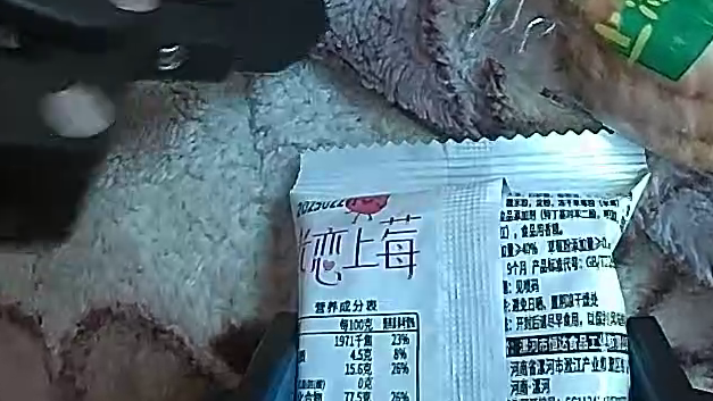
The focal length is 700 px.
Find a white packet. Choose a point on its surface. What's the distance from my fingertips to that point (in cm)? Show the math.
Where the fingertips would meet: pixel (467, 362), depth ~ 12.9 cm
White packet: pixel (461, 397), depth ~ 9.7 cm
Forward = object depth - fingertip depth = 9.7 - 12.9 = -3.2 cm
Right of the fingertips ~ -0.1 cm
Down from the fingertips ~ -0.4 cm
Total distance = sqrt(forward**2 + right**2 + down**2) = sqrt((-3.2)**2 + (-0.1)**2 + (-0.4)**2) = 3.2 cm
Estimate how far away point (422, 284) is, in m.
0.11
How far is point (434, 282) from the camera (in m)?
0.11
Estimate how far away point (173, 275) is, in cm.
13.1
